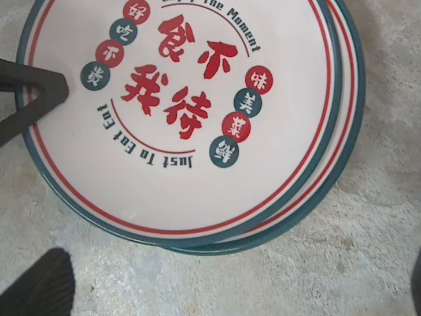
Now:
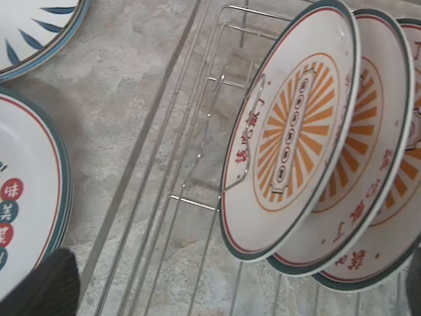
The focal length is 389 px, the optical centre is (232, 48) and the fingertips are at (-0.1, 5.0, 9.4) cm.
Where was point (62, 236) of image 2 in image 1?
[321, 170]
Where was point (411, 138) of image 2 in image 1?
out of view
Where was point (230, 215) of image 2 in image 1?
out of view
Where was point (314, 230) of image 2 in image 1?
out of view
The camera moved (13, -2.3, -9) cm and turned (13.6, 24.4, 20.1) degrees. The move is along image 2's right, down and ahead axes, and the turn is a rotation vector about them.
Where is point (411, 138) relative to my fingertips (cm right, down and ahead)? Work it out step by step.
Match in image 1: out of view, so can't triangulate
Depth: about 23.4 cm
Right of the camera: about 10.8 cm
Down from the camera: about 5.1 cm
From the fingertips = (right, down, depth) - fingertips = (10.8, 5.1, 23.4) - (-0.1, 5.0, 9.4) = (10.9, 0.1, 14.0) cm
Is that point where the fingertips would close? no
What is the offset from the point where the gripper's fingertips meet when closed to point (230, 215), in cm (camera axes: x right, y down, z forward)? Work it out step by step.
Match in image 1: out of view, so can't triangulate
Depth: about 29.8 cm
Right of the camera: about -0.1 cm
Down from the camera: about 11.9 cm
From the fingertips = (right, down, depth) - fingertips = (-0.1, 11.9, 29.8) - (-0.1, 5.0, 9.4) = (0.0, 6.9, 20.4) cm
Is that point where the fingertips would close? no
